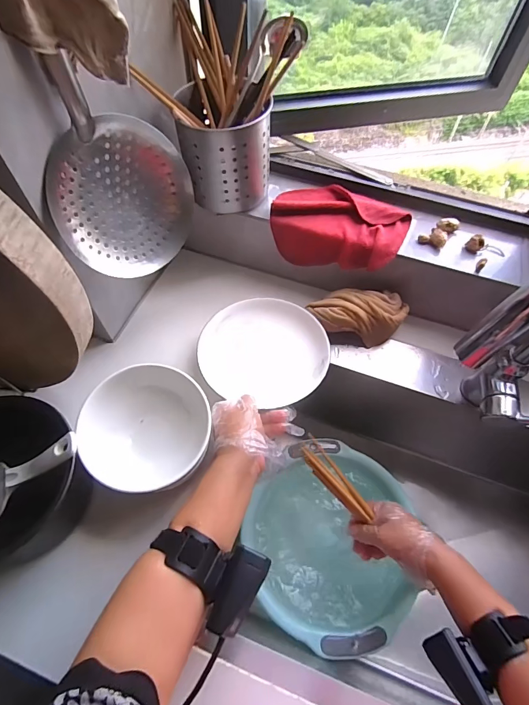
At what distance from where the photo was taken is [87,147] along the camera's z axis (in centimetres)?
38.6

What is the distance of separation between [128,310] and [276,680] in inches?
19.43

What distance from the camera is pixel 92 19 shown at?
10.64 inches

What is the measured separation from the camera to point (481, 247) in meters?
0.52

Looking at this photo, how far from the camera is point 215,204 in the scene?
21.19 inches

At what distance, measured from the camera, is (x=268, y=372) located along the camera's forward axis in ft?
1.71

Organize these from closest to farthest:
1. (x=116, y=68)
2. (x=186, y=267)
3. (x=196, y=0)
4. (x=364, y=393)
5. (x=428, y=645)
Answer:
(x=116, y=68)
(x=428, y=645)
(x=196, y=0)
(x=186, y=267)
(x=364, y=393)

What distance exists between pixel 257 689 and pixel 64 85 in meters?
0.59

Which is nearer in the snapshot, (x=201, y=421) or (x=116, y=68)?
(x=116, y=68)

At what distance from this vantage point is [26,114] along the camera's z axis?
0.32 m

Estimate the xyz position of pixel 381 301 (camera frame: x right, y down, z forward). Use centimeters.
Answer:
(16.8, -7.4, 53.4)

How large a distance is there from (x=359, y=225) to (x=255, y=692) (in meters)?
0.57

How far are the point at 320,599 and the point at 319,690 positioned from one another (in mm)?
151

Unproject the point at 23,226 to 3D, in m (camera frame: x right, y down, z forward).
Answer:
(-0.176, -0.092, 0.270)

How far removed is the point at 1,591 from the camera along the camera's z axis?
37.4 centimetres

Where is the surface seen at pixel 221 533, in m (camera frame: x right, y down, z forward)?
(-0.041, 0.173, 0.355)

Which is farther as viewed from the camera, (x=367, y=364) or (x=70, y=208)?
(x=367, y=364)

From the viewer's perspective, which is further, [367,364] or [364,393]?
[364,393]

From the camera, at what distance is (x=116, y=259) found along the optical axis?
0.44m

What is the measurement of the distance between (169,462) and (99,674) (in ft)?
0.60

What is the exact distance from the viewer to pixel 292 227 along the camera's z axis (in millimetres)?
546

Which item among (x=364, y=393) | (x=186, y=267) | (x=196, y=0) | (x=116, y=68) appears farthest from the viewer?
(x=364, y=393)

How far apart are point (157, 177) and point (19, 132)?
0.503ft
